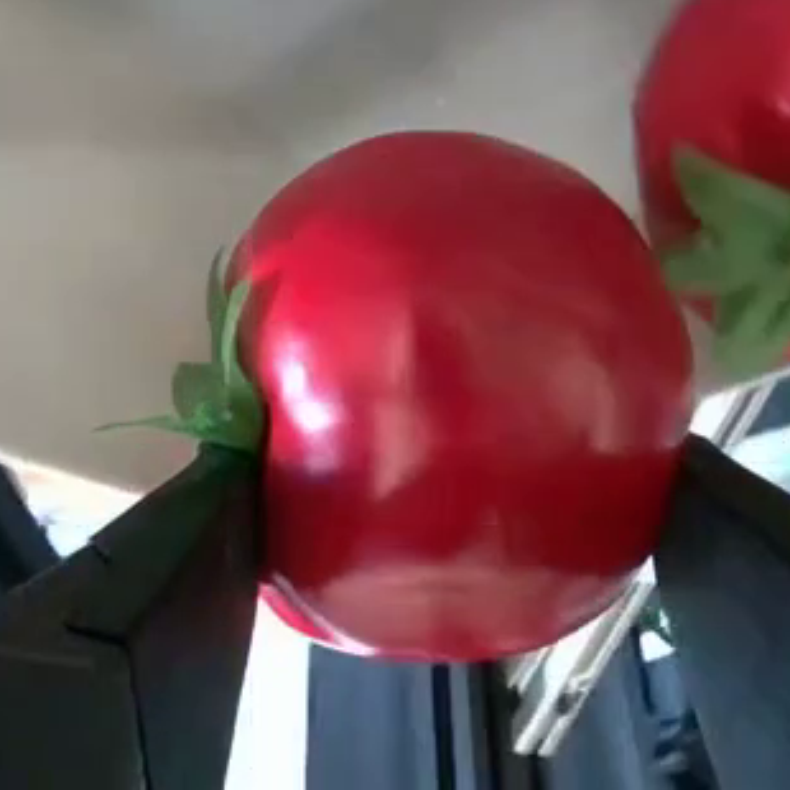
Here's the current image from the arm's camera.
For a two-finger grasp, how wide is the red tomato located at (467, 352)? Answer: 1.8 inches
